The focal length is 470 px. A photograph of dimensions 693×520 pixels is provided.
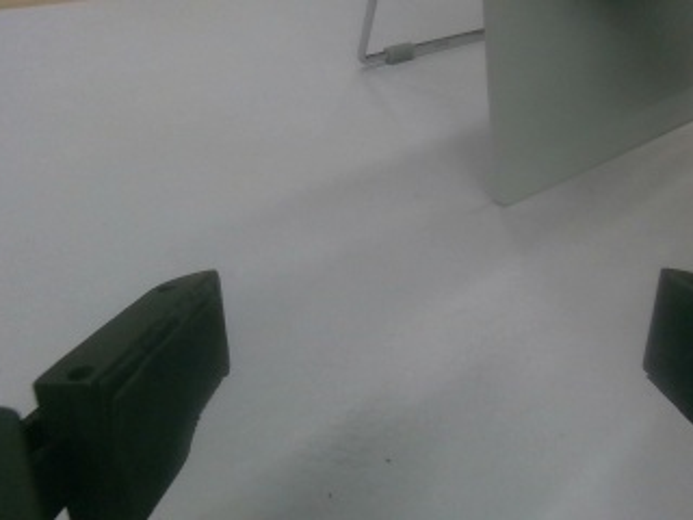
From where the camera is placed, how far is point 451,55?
1.011ft

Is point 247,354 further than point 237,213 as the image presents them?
No

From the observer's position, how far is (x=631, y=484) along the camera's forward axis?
0.130 metres

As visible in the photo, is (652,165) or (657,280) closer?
(657,280)

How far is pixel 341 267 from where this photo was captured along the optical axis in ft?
0.612

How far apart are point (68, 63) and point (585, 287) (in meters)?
0.311

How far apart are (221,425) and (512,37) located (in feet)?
0.568

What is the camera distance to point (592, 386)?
151 mm

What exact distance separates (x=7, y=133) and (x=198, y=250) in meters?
0.133

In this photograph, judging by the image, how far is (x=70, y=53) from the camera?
304 mm

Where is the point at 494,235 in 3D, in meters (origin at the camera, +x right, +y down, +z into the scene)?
(0.064, -0.011, 0.198)

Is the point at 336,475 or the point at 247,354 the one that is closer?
the point at 336,475

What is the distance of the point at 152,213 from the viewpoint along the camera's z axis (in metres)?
0.208

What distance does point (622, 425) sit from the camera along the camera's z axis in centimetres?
14.1

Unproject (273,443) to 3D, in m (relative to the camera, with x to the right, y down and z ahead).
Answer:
(-0.021, 0.054, 0.141)

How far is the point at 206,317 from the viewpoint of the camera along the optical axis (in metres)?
0.087

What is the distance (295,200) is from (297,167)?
2.3 centimetres

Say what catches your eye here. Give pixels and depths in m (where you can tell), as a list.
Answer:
- wire stand (397, 50)
- board (600, 87): 0.211 m
